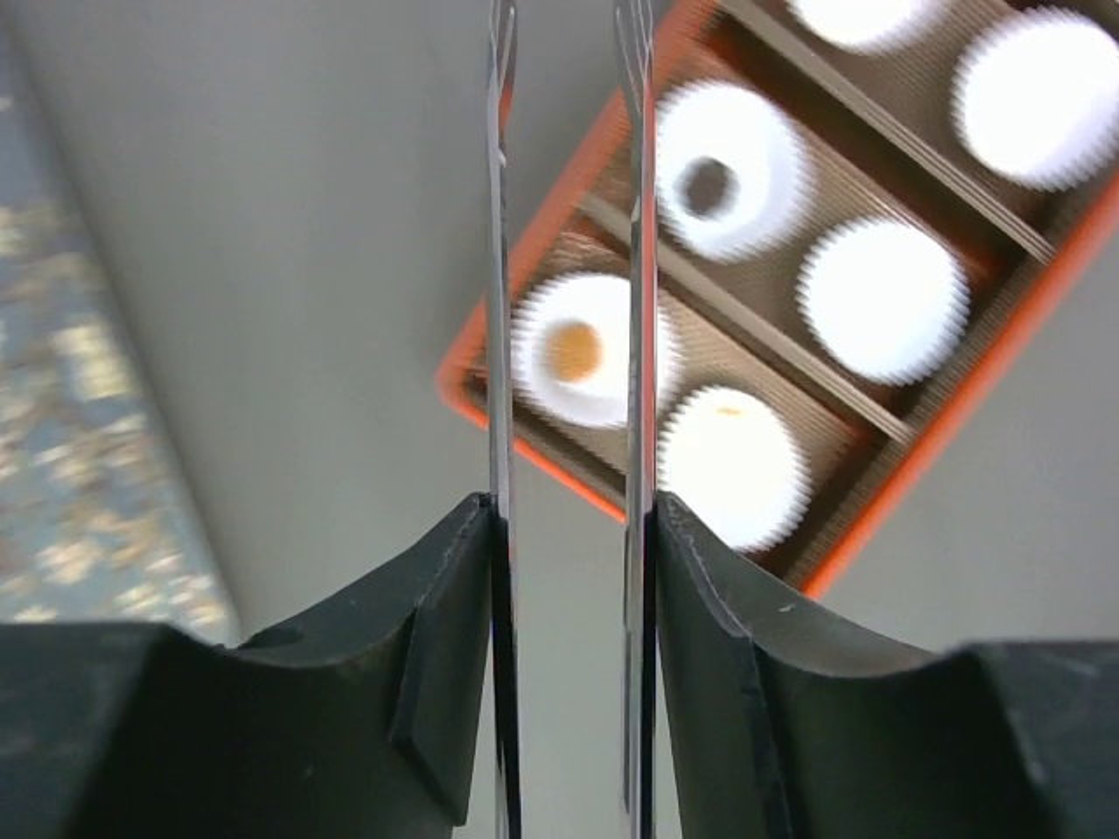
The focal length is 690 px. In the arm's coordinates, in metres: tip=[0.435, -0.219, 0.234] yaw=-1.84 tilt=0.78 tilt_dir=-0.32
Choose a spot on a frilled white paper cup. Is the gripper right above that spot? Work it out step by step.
Frilled white paper cup: pixel (731, 458)
Going straight down, the gripper lands at: (560, 426)
Error right in the image: about 0.082 m
Error up in the image: about -0.016 m
Image right, in the arm's axes = (cos(yaw), sin(yaw)) = (cos(-1.84), sin(-1.84)) = (-0.266, -0.964)
Image up, in the arm's axes = (-sin(yaw), cos(yaw)) = (0.964, -0.266)
Move = error right * image right + error up * image up = 0.082 * (-0.266, -0.964) + (-0.016) * (0.964, -0.266) = (-0.037, -0.075) m
New position = tip + move = (0.435, -0.219) + (-0.037, -0.075) = (0.398, -0.294) m
Distance to move = sqrt((-0.037)^2 + (-0.075)^2) = 0.084 m
Lined up (within 0.02 m)? 0.084 >= 0.02, so no
